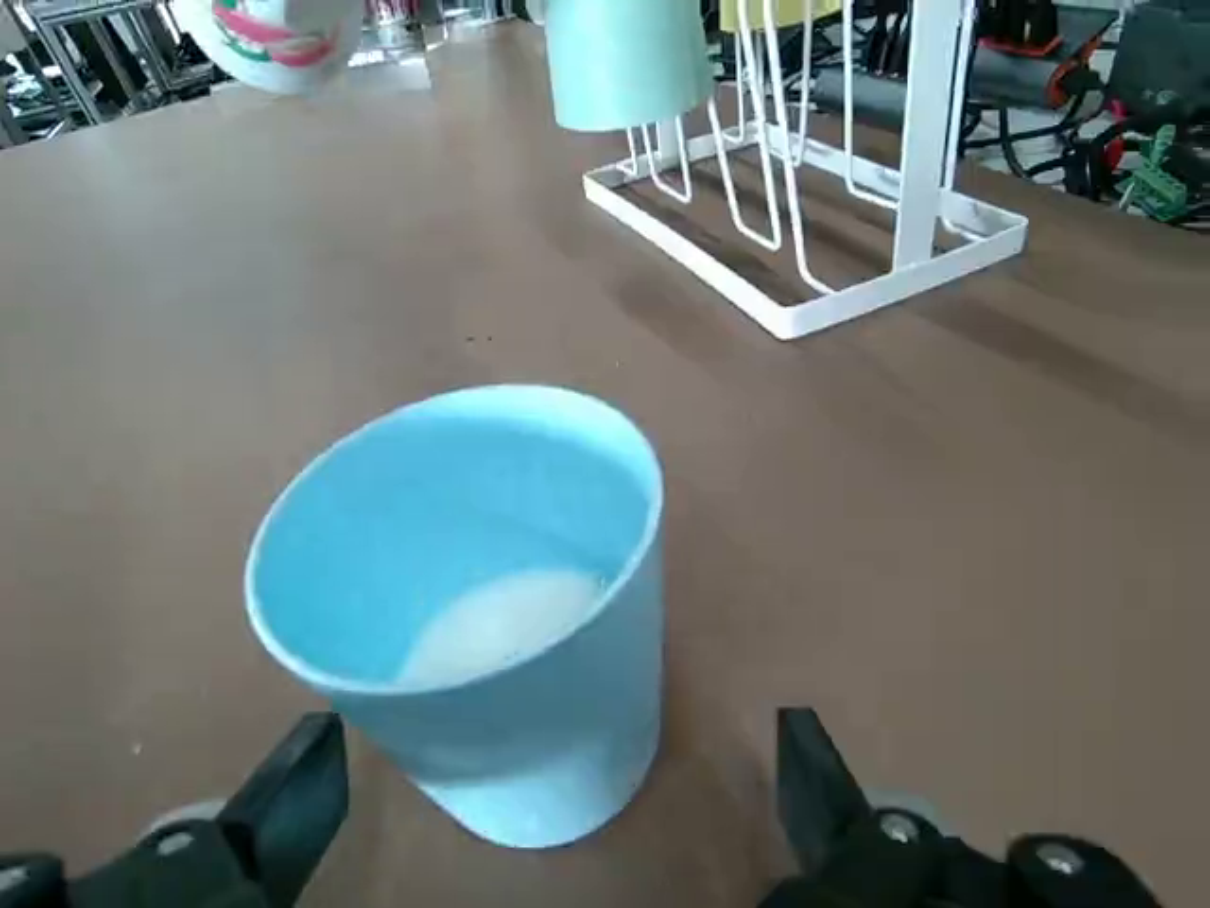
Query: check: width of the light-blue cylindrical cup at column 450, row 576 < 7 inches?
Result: Yep.
